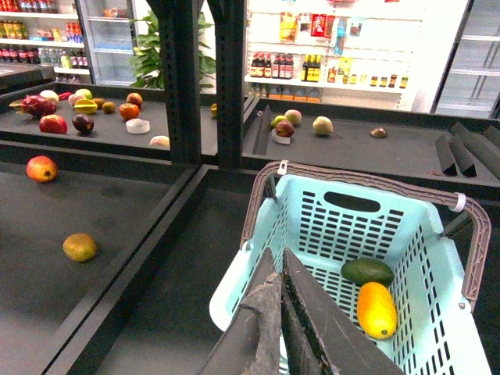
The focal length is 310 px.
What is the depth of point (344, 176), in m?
0.406
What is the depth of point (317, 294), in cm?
7.6
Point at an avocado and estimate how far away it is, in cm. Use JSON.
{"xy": [367, 270], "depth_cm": 60.3}
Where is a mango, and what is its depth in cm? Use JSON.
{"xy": [376, 309], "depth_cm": 51.7}
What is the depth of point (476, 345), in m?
0.334
